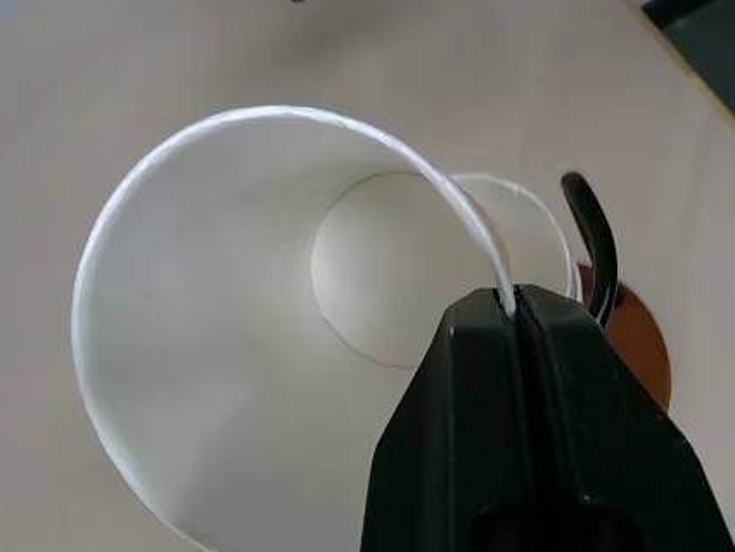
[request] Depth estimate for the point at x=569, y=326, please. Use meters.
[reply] 0.074
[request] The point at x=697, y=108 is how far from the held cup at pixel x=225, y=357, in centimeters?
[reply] 26.1
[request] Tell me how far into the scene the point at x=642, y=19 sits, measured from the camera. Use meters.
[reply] 0.327
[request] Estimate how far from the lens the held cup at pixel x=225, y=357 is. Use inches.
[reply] 5.4
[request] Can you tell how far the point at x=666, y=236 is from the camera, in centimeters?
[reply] 28.8
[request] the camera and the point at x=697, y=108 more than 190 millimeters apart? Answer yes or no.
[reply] yes
